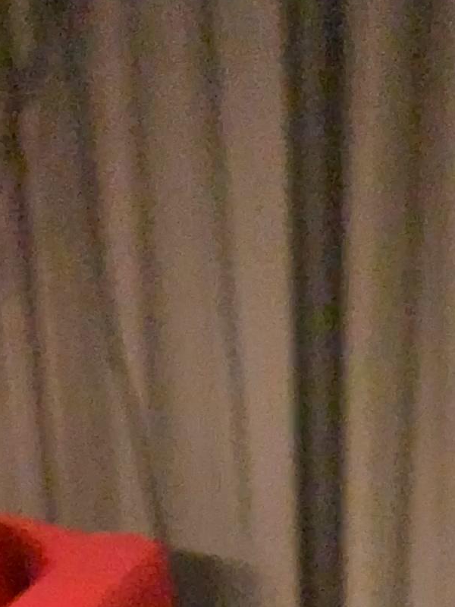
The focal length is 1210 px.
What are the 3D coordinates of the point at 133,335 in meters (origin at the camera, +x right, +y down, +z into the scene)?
(-0.14, 0.05, 1.85)

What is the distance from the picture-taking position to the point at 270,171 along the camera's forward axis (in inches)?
65.7

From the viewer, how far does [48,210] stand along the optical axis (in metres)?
1.80

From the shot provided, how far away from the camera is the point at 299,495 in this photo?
6.12ft

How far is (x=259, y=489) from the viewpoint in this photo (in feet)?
5.91

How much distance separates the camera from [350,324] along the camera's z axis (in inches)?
64.3

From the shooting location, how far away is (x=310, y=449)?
184 cm

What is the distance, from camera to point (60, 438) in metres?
1.90

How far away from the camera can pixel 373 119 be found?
5.10 feet

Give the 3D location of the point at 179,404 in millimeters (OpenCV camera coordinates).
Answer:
(-73, 155, 1857)

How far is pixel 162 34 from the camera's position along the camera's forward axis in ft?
5.53
